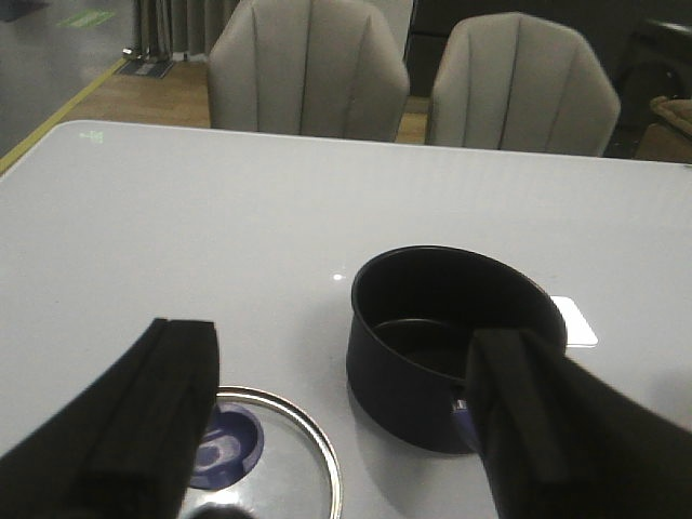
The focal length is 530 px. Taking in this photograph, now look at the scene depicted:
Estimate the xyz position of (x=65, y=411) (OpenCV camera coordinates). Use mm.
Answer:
(-43, 26, 81)

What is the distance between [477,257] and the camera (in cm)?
49.4

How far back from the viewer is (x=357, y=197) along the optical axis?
29.49 inches

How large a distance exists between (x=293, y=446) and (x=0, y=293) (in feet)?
1.032

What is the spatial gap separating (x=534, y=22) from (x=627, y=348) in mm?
990

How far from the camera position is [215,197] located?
699mm

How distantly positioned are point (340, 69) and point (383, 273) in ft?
2.724

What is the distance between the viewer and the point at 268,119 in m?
1.200

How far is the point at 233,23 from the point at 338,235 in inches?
25.78

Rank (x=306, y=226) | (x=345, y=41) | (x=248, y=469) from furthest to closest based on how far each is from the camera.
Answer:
(x=345, y=41) → (x=306, y=226) → (x=248, y=469)

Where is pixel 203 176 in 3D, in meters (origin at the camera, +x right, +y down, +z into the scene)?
(-0.198, -0.085, 0.740)

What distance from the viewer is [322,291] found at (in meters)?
0.560

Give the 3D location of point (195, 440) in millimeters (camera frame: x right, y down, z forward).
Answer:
(-28, 37, 98)

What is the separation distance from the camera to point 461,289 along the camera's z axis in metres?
0.514

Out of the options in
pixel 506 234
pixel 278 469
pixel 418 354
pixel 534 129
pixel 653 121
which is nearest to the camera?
pixel 278 469

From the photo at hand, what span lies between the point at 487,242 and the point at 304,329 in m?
0.298

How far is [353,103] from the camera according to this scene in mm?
1213

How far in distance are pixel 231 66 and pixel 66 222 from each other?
59.4 centimetres

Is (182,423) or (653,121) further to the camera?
(653,121)

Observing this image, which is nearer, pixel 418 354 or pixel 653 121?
pixel 418 354

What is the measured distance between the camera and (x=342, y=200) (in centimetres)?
73.4

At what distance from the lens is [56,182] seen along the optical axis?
0.676 m

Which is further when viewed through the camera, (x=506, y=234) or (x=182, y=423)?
(x=506, y=234)
